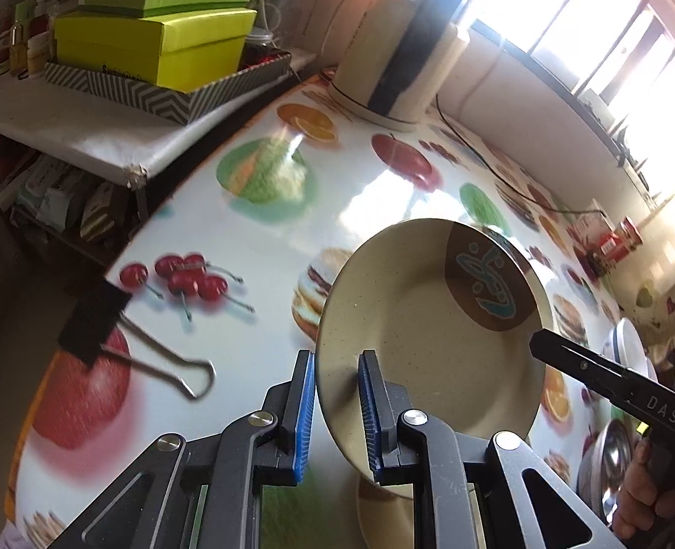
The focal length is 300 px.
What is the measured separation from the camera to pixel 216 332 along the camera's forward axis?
0.157 m

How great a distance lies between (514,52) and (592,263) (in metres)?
0.446

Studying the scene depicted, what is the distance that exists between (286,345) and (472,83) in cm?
60.4

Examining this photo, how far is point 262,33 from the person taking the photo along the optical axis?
31.1cm

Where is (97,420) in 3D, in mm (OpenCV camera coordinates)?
(-122, 73, 104)

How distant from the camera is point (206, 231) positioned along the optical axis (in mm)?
188

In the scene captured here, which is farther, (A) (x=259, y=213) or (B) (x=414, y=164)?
(B) (x=414, y=164)

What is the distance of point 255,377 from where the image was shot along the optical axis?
15.2 centimetres

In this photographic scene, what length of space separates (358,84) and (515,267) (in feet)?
1.002

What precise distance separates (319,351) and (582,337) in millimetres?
394

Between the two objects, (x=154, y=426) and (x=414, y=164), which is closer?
(x=154, y=426)

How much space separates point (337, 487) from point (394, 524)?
0.134 feet

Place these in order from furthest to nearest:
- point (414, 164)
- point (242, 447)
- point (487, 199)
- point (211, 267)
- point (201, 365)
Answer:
point (487, 199) > point (414, 164) > point (211, 267) > point (201, 365) > point (242, 447)

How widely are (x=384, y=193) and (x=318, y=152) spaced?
0.075m

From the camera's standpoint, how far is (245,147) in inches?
9.66

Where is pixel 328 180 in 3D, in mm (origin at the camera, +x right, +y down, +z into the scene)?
(-8, -83, 259)

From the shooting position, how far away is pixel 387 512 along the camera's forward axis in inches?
4.91

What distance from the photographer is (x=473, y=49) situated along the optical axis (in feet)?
1.384

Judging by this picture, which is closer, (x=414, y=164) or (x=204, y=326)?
(x=204, y=326)

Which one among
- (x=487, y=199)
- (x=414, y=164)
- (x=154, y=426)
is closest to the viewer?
(x=154, y=426)

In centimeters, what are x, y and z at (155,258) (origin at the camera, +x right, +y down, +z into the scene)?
(-11.3, -1.1, 16.4)

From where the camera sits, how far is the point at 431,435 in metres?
0.068

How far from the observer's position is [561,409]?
0.222m
